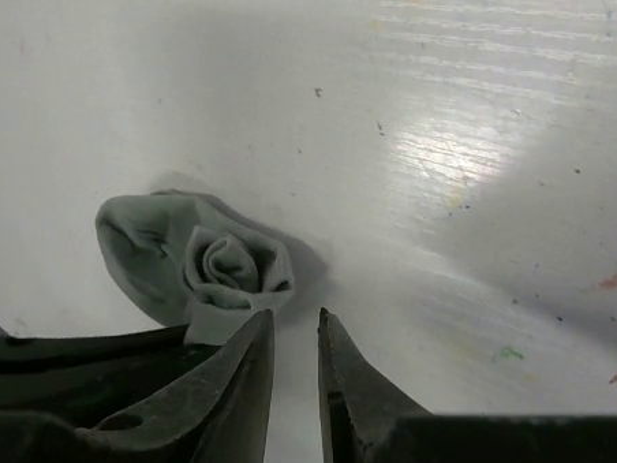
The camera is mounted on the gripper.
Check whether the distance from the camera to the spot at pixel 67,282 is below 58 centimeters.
yes
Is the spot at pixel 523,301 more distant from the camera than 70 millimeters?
yes
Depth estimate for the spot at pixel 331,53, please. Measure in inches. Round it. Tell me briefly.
Looking through the camera, the spot at pixel 331,53 is about 7 inches away.
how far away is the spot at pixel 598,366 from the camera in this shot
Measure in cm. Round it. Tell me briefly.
From the lens, the spot at pixel 598,366 is about 15 centimeters away.
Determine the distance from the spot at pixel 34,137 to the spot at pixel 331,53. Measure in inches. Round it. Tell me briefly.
The distance from the spot at pixel 34,137 to the spot at pixel 331,53 is 9 inches.
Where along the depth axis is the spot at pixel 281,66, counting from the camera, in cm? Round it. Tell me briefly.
The distance from the camera to the spot at pixel 281,66 is 18 centimeters.
